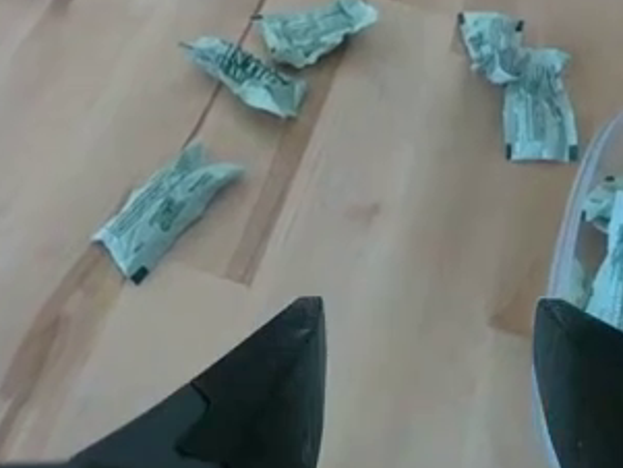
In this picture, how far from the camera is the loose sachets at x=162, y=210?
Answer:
Roughly 25.1 centimeters
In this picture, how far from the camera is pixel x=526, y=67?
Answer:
Roughly 28.7 centimeters
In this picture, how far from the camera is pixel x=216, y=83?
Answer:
Roughly 28.8 centimeters
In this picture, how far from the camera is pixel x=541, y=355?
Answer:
Roughly 10.1 centimeters
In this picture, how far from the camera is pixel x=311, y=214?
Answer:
Roughly 26.4 centimeters
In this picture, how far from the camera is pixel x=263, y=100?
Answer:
Roughly 27.1 centimeters
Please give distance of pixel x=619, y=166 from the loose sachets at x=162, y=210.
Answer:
Roughly 19.0 centimeters
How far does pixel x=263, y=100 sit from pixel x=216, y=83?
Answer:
Roughly 2.9 centimeters
